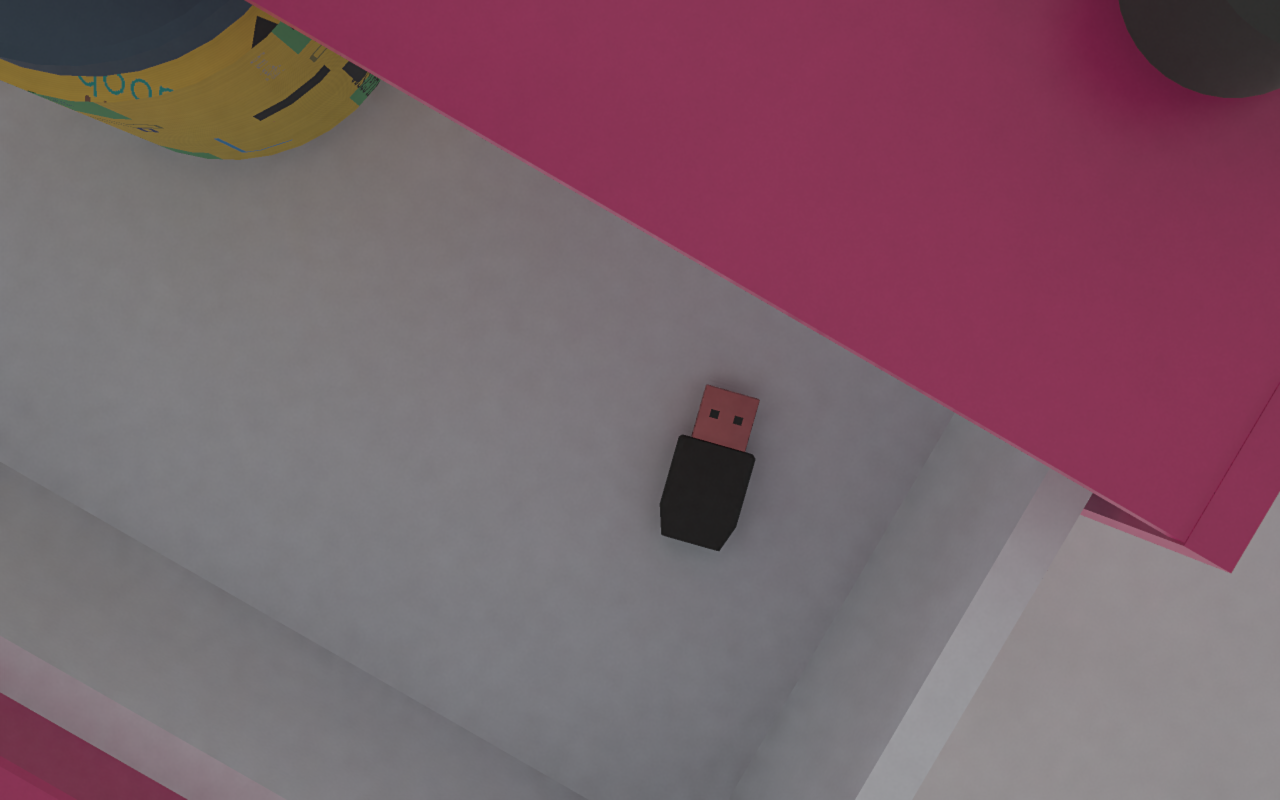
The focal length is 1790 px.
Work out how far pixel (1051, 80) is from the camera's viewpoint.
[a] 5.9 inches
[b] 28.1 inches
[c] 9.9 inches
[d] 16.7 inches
c
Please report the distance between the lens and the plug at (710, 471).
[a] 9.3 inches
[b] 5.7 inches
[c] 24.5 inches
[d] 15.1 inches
d
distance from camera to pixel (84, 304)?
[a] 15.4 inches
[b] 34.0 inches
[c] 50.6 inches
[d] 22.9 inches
a
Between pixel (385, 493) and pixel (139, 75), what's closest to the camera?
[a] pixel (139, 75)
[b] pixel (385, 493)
a
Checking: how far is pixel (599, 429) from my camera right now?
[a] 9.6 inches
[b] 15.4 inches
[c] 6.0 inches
b
